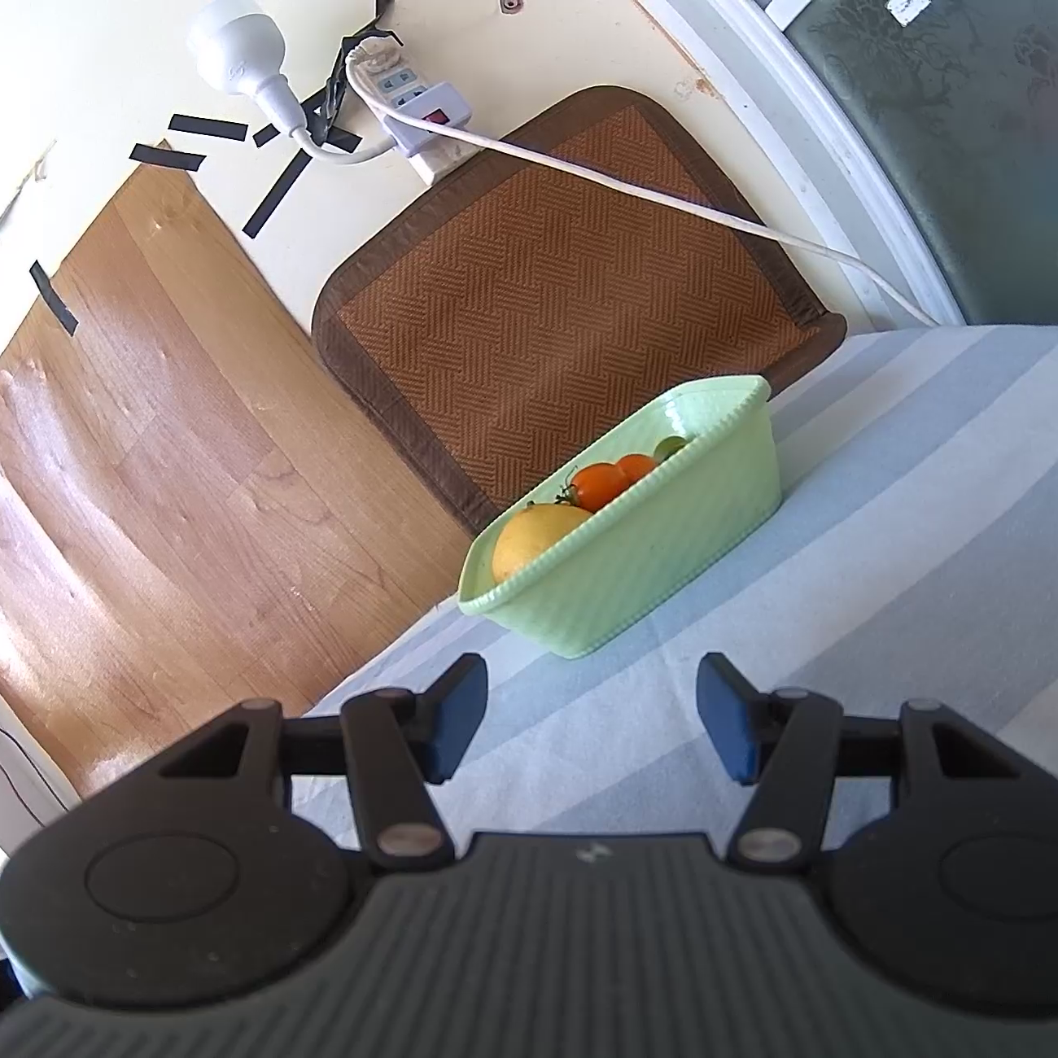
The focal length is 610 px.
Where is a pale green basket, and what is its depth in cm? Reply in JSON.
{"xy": [651, 561], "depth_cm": 25.7}
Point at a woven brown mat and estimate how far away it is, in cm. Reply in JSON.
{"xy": [554, 308], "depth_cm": 49.4}
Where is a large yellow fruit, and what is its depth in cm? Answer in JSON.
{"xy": [534, 530], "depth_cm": 28.3}
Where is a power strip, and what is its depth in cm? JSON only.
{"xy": [423, 109], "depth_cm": 39.2}
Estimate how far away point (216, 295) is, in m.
0.47
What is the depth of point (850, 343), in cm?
42.9
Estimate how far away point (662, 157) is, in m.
0.47
